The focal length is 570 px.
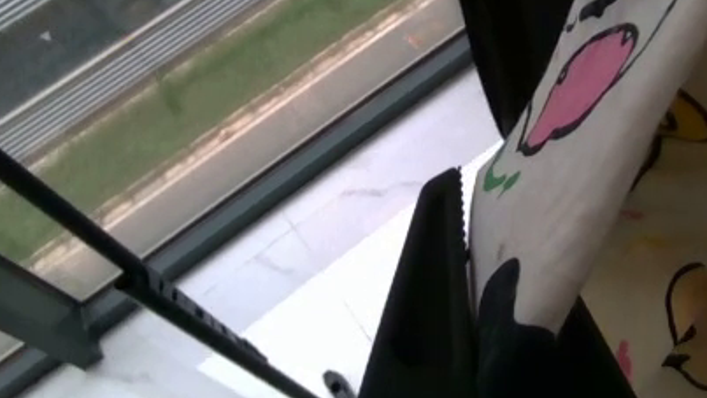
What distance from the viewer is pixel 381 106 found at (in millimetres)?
1374

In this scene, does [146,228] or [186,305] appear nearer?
[186,305]

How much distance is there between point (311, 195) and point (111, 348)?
524 millimetres

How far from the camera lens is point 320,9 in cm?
128.4

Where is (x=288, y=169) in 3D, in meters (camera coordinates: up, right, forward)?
(0.070, -0.144, 1.360)

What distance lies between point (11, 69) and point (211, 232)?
19.19 inches

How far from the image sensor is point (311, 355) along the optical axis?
44.39 inches

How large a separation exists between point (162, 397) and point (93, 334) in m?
0.238

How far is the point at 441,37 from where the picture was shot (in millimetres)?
1430

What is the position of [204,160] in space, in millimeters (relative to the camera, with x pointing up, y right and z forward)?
(86, -325, 1324)

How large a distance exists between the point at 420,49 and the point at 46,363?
1.085 m

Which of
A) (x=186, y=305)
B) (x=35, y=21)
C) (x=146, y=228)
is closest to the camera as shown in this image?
(x=186, y=305)

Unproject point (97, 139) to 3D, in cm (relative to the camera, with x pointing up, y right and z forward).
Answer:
(11.8, -49.8, 119.3)

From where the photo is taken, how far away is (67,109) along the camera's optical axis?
1134 mm

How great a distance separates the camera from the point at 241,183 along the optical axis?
1.378m

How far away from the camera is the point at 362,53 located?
1.377 metres

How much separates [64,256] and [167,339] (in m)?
0.275

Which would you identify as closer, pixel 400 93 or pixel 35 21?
pixel 35 21

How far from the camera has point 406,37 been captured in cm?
140.0

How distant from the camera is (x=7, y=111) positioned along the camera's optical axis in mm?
1079

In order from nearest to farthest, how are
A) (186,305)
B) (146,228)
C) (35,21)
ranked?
(186,305)
(35,21)
(146,228)

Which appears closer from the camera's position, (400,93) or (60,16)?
(60,16)

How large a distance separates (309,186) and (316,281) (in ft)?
0.801
